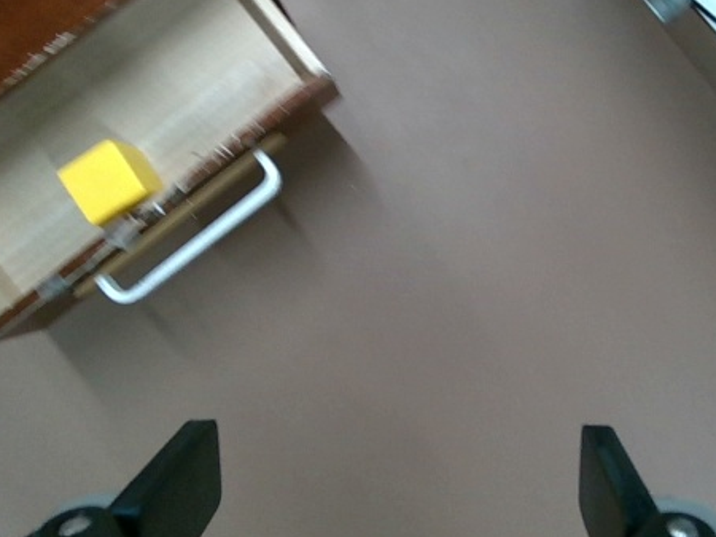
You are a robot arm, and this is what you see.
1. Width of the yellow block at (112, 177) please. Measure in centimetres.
about 6.0 centimetres
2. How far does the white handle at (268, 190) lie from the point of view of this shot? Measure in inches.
about 19.4 inches
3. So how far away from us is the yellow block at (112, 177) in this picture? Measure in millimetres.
about 465 millimetres
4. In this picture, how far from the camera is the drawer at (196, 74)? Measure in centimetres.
about 51.9 centimetres
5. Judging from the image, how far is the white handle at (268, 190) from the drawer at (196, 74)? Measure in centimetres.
about 12.4 centimetres
